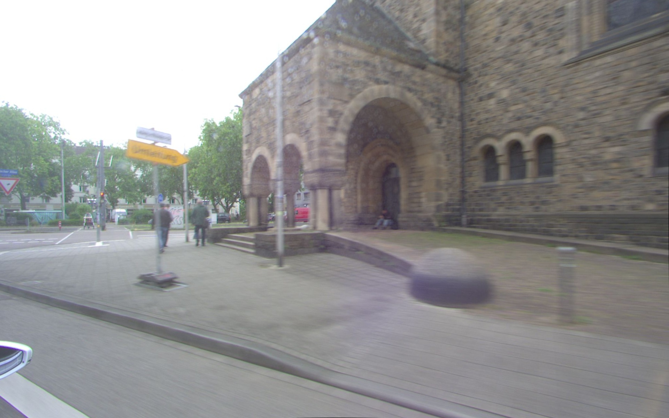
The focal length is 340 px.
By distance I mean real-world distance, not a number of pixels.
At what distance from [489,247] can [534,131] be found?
5.11 m

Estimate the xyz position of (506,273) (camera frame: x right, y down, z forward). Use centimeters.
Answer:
(331, 109, 660)

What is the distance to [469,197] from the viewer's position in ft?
46.9

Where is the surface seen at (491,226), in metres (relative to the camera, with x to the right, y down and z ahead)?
(6.14, 0.44, 13.38)

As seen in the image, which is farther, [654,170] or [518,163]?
[518,163]

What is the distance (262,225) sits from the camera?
15985mm

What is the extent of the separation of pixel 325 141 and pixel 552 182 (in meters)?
7.85

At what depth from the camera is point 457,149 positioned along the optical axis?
1430 cm

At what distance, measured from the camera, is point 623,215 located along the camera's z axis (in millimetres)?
9973

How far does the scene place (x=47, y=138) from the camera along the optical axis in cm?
6982

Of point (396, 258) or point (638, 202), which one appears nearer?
point (396, 258)

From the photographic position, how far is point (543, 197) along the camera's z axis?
1187 centimetres

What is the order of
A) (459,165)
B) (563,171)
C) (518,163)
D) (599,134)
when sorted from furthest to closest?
(459,165) → (518,163) → (563,171) → (599,134)

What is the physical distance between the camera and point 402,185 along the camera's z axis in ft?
49.7

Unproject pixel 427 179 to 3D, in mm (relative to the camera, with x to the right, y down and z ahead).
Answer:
(3759, -1408, 13960)

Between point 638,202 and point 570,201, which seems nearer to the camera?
point 638,202

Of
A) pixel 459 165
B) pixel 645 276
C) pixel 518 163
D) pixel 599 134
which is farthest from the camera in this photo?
pixel 459 165

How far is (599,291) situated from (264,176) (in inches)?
517

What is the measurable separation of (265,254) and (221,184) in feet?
171

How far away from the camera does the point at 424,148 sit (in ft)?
45.6

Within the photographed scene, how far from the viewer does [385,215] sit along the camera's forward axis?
15.8 meters

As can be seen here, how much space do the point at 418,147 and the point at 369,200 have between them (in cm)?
441

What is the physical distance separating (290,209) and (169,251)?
4.59 m
